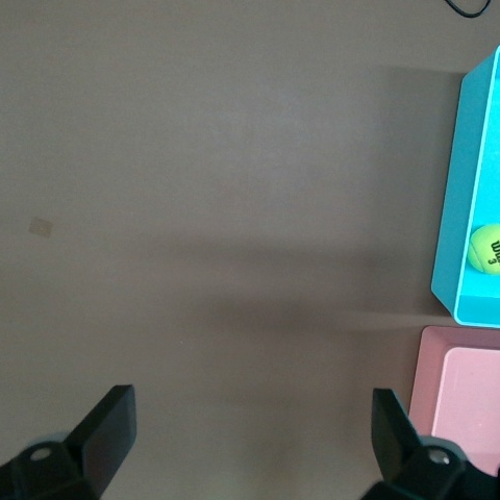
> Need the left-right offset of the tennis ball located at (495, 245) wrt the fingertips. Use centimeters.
right 28.1 cm
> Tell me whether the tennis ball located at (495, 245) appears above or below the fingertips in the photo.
above
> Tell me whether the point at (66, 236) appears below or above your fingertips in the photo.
above
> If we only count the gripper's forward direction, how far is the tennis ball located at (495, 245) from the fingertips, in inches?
13.6 in
